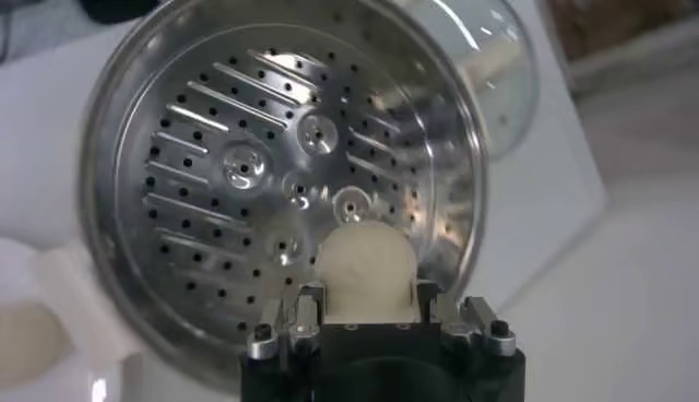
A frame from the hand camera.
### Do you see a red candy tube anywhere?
no

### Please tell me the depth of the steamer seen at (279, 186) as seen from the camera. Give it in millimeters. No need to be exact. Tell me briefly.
About 306 millimetres.

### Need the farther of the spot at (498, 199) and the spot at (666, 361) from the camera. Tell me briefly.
Farther: the spot at (498, 199)

